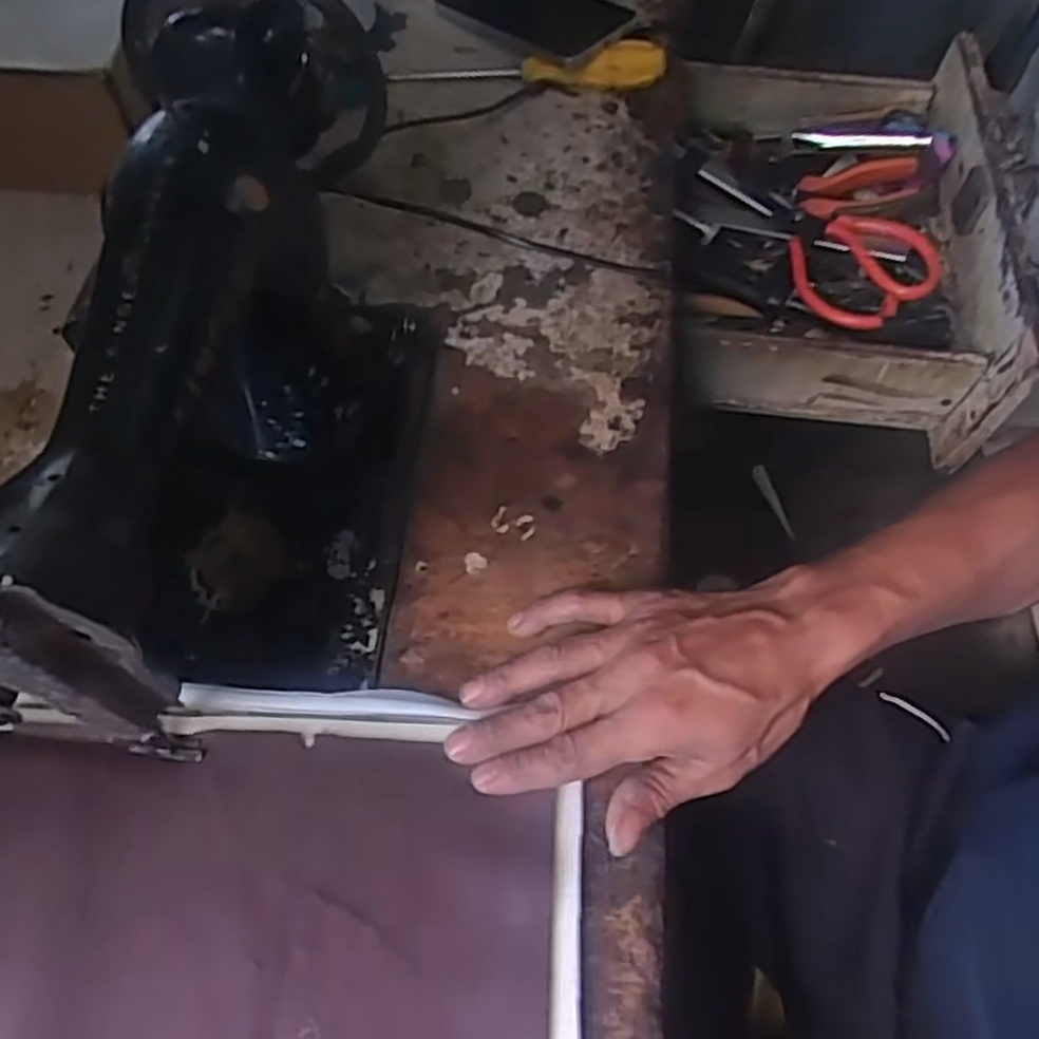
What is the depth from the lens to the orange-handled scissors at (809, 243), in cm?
67.3
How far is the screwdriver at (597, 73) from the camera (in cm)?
65.2
